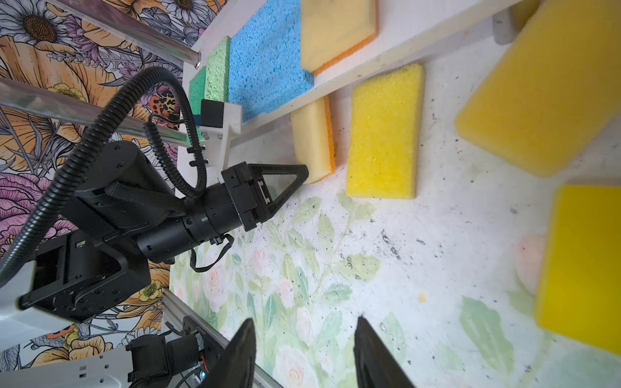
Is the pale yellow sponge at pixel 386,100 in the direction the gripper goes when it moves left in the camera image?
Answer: no
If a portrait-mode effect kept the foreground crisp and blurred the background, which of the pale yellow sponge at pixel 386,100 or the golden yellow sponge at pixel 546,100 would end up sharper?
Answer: the golden yellow sponge
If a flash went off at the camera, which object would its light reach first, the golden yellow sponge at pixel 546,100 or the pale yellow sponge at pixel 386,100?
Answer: the golden yellow sponge
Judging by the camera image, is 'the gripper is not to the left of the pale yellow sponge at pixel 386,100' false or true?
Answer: false
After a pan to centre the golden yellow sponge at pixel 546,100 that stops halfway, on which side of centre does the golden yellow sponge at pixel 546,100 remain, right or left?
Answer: right
